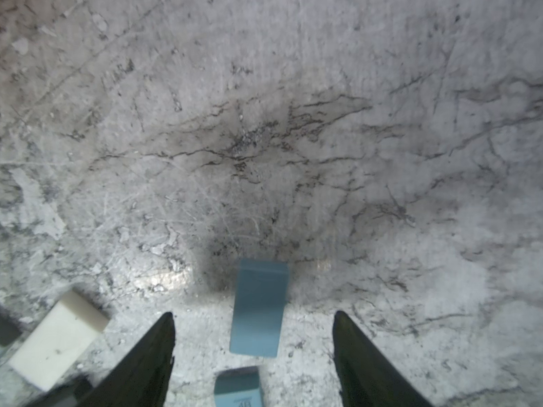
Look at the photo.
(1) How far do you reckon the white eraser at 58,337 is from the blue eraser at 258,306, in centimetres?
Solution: 10.0 centimetres.
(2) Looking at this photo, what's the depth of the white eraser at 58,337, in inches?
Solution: 4.2 inches.
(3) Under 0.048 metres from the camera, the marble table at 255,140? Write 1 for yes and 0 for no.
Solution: 0
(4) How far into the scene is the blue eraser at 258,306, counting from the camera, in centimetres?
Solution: 11.2 centimetres.
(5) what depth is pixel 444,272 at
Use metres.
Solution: 0.130 metres.
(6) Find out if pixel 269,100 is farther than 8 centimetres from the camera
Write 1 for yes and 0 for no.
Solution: 1
